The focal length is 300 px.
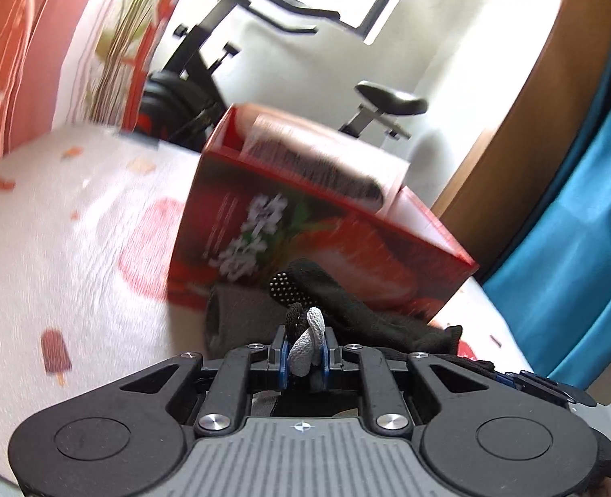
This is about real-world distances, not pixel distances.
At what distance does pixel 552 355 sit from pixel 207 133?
1.096m

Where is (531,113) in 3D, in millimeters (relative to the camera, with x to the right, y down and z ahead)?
(613, -377, 586)

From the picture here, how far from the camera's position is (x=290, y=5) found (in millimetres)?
521

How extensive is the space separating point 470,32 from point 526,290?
0.994 meters

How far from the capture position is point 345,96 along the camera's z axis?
1.106m

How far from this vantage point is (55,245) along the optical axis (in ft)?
0.665

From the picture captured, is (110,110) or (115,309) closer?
(115,309)

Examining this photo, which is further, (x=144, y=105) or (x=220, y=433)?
(x=144, y=105)

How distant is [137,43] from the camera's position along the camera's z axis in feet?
1.570

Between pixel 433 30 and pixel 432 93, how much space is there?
0.343 m

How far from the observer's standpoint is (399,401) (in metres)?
0.064

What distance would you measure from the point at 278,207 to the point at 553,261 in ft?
1.975

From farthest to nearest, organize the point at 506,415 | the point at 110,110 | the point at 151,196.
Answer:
the point at 110,110 > the point at 151,196 > the point at 506,415

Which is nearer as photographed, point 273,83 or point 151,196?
point 151,196

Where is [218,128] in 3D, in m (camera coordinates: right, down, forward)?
(-0.080, -0.112, 0.255)

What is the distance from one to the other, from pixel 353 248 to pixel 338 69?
1.063 meters

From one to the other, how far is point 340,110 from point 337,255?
105.0 cm

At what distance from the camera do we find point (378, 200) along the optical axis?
436mm

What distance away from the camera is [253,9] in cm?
80.9

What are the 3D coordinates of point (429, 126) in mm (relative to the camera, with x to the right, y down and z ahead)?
(436, -436, 940)

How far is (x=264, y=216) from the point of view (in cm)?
22.9

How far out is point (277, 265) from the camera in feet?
0.841

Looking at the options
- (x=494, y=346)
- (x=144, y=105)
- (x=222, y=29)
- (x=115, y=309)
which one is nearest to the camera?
(x=115, y=309)
